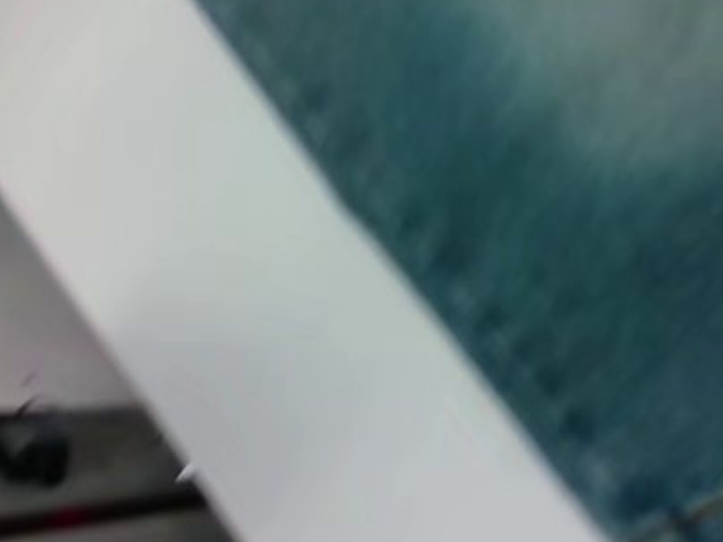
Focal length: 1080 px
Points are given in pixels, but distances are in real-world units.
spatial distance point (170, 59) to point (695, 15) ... 17.2 centimetres
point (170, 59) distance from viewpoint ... 35.2 centimetres
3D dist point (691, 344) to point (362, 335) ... 9.4 centimetres
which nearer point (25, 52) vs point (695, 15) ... Point (695, 15)
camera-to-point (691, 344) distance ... 24.9 centimetres
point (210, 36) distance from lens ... 34.3 centimetres
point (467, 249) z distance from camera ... 28.3 centimetres
